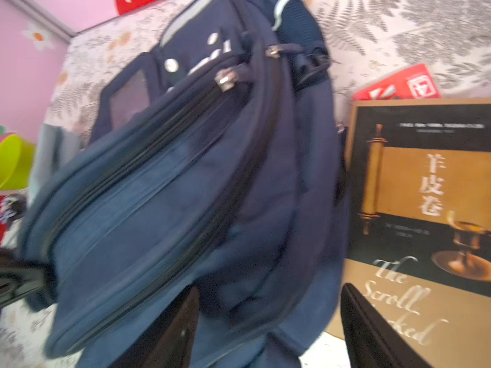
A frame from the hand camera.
Along the tool's pointing axis, how far past the tip is the red card pack at (411, 83), in centimeters? Digits only. Answer: 17.5
Tell me whether the red card pack at (411, 83) is left or right of the end effector. Answer: right
How far off is the book at (455, 263) from the hand's fingertips, in centimeters? Digits only. Answer: 15.6
Based on the wrist camera, what up or down move of the end effector aligns it with the red card pack at (411, 83), in centimeters? Digits only. Positive means up. Answer: 7.4
